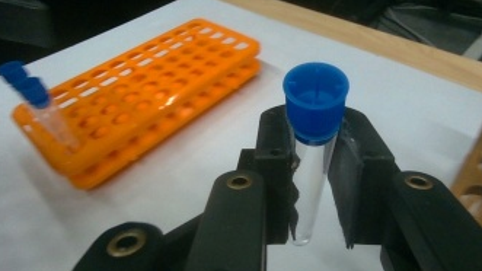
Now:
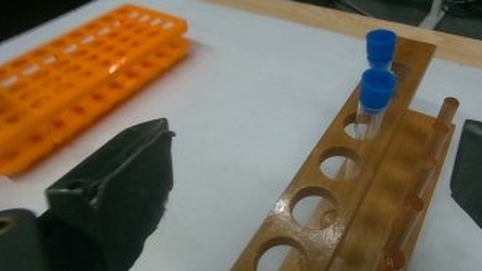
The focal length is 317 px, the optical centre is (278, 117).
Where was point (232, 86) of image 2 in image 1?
hidden
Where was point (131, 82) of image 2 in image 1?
[202, 101]
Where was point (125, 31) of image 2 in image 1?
[198, 47]
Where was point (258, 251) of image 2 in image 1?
out of view
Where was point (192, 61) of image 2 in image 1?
[260, 83]
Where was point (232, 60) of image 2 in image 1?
hidden
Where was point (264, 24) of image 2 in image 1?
[332, 48]
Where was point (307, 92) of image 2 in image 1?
[383, 131]
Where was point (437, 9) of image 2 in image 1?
out of view
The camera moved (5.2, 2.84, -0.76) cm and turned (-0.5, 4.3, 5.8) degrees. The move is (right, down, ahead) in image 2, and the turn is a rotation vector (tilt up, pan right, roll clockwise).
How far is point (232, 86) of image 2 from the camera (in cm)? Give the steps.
Same point in image 1: hidden, so can't triangulate
Depth by eye ~ 35.7 cm
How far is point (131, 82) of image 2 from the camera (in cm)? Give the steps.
Same point in image 1: (202, 101)
Lens distortion: small
Corrected for the turn = (202, 101) rotated by (0.5, -4.3, -5.8) degrees = (175, 107)
Disparity in x = 175 - 131 = 44 px
Pixels from centre = 175 - 278 = -103 px
Depth = (focal length * move right - pixels from centre * move ahead) / disparity = (317 * 5.2 - (-103) * (-0.76)) / 44 = (1648.4 - 78.28) / 44 = 1570.12 / 44 = 35.7 cm
